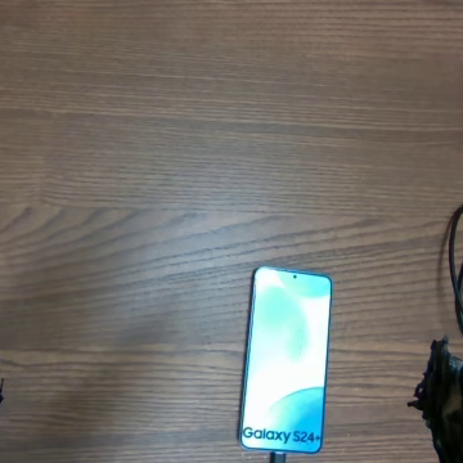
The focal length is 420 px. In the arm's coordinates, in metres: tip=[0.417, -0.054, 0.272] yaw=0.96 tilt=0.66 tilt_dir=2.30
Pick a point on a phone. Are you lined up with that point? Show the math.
Phone: at (292, 296)
Spot straight below the gripper: (140, 326)
Gap right in the picture: about 0.137 m
Gap up in the picture: about 0.028 m
Picture right, in the arm's axes = (cos(yaw), sin(yaw)) = (cos(0.96), sin(0.96)) = (0.574, 0.819)
Picture up, in the arm's axes = (-sin(yaw), cos(yaw)) = (-0.819, 0.574)
Move = gap right * picture right + gap up * picture up = 0.137 * (0.574, 0.819) + 0.028 * (-0.819, 0.574) = (0.056, 0.128) m
Goal = tip + move = (0.417, -0.054) + (0.056, 0.128) = (0.473, 0.074) m
Length of the move = sqrt(0.056^2 + 0.128^2) = 0.140 m
Lined up (within 0.02 m)? 0.140 >= 0.02, so no
